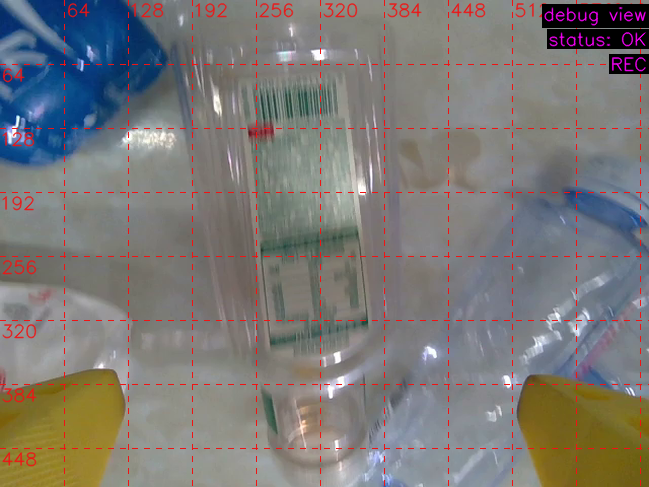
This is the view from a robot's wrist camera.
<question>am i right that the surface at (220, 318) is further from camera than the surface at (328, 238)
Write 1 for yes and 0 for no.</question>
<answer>1</answer>
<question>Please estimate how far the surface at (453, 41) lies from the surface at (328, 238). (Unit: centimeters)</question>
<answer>10.8 cm</answer>
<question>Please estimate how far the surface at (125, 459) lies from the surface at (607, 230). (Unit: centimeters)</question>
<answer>22.3 cm</answer>
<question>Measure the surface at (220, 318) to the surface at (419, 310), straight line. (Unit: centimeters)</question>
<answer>9.4 cm</answer>
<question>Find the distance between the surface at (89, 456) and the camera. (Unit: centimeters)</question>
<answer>8.2 cm</answer>
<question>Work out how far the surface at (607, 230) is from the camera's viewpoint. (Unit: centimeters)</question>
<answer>14.7 cm</answer>
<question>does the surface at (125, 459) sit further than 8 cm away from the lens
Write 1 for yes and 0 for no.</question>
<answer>1</answer>
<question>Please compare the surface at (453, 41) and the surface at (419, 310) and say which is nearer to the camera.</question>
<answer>The surface at (453, 41)</answer>
